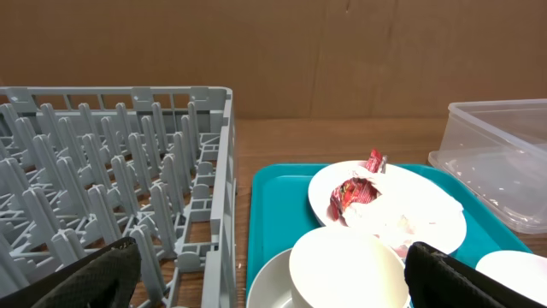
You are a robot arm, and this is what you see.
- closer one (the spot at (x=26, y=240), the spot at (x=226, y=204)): the spot at (x=226, y=204)
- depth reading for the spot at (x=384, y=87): 61.6 cm
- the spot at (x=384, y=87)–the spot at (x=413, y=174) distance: 27.9 cm
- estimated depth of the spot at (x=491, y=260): 24.9 cm
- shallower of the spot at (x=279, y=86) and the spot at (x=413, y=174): the spot at (x=413, y=174)
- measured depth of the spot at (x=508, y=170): 35.5 cm
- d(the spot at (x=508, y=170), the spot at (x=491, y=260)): 16.8 cm
